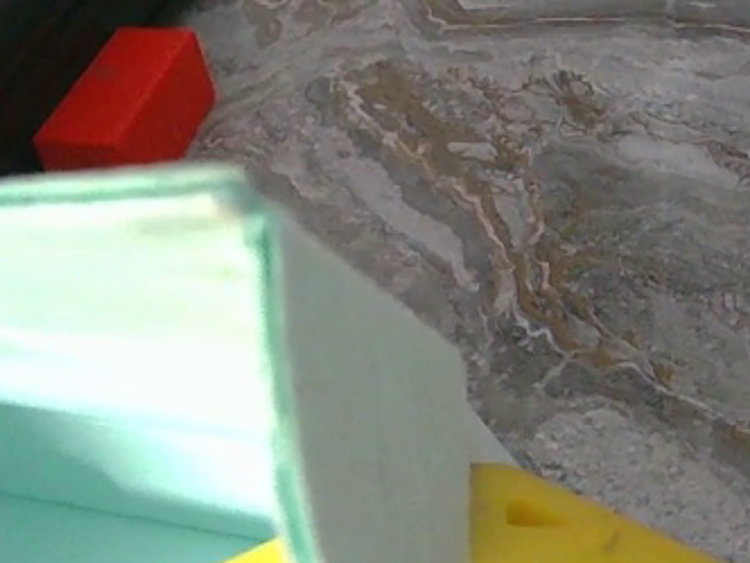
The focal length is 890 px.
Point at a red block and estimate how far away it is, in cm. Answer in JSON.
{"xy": [136, 109], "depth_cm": 27.1}
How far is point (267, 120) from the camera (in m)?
0.307
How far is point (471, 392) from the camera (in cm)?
22.0
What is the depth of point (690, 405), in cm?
21.1
